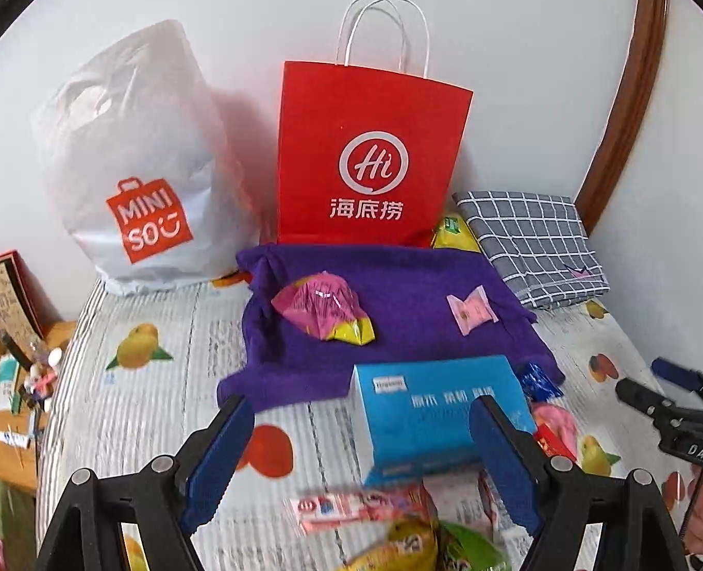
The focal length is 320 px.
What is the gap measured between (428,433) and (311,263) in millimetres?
273

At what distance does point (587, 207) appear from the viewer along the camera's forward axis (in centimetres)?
59.8

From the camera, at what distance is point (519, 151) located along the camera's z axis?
0.510 metres

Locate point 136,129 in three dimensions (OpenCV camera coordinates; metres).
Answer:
(-0.199, -0.150, 0.218)

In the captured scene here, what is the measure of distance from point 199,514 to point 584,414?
0.425m

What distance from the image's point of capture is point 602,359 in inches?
14.77

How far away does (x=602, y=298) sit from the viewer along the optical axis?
0.605 meters

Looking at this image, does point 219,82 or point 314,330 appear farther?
point 219,82

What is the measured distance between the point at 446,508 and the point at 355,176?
363 millimetres

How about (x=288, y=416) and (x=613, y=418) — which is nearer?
(x=288, y=416)

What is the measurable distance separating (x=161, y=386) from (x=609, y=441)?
20.89 inches

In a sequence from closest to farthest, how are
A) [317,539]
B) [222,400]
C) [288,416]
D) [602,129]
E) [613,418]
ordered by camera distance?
1. [317,539]
2. [222,400]
3. [288,416]
4. [613,418]
5. [602,129]

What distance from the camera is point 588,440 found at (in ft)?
0.878

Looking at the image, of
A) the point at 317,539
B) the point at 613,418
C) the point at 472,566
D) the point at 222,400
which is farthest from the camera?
the point at 613,418

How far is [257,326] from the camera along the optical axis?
30.0 cm

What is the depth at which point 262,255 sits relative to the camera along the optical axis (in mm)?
389

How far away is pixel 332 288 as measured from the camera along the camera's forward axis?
0.320 meters

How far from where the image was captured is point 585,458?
0.819 feet

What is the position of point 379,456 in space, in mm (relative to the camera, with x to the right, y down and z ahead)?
(19, 120, 200)

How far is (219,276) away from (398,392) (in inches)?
11.08

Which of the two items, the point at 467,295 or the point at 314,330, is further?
the point at 467,295

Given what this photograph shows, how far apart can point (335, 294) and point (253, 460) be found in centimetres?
17.6

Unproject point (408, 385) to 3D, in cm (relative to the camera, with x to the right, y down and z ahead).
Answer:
(4.6, 8.0, 24.4)
